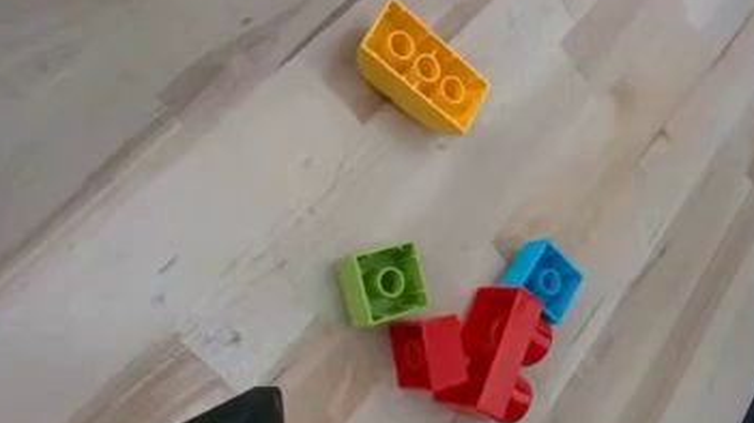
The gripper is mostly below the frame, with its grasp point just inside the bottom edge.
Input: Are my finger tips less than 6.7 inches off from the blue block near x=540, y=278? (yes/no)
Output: No.
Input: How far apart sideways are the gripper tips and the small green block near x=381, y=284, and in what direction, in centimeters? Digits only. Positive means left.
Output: 4.9
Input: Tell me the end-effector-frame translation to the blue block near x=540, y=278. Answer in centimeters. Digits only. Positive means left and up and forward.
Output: (-2.7, -5.9, 23.7)
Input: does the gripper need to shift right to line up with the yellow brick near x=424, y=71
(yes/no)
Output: No.
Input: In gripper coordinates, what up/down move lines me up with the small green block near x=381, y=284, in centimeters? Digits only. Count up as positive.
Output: -5.0
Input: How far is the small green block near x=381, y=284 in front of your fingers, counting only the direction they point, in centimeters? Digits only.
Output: 20.2
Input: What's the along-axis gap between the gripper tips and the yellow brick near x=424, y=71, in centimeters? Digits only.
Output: 24.8
